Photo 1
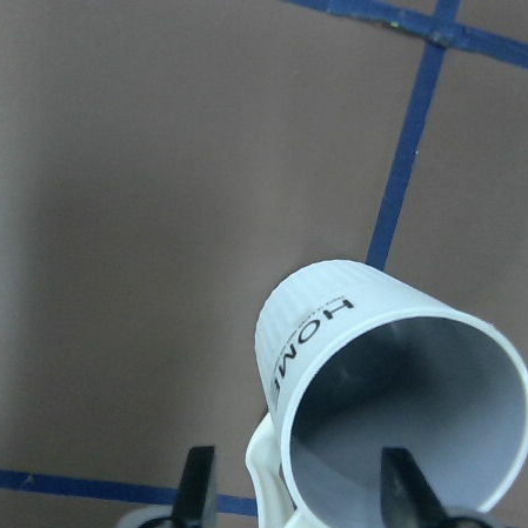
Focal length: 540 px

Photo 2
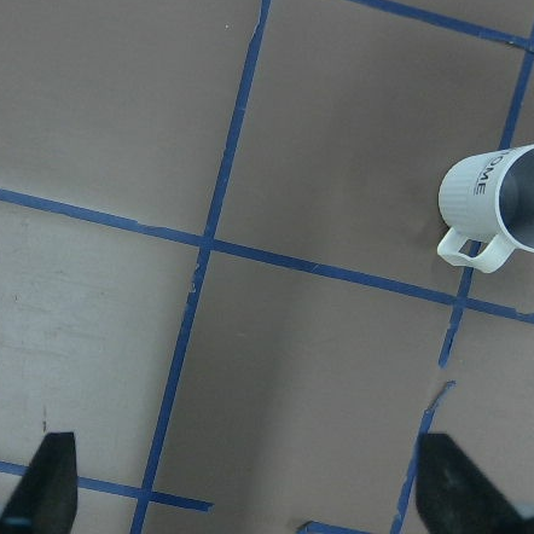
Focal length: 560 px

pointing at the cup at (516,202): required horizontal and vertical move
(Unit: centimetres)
right by 27.3 centimetres, up by 6.0 centimetres
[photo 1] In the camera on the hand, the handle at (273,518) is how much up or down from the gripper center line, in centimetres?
down by 3.8 centimetres
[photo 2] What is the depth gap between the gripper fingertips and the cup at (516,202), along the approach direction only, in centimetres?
34.9 centimetres
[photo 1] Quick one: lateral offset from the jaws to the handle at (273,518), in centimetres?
left by 0.5 centimetres
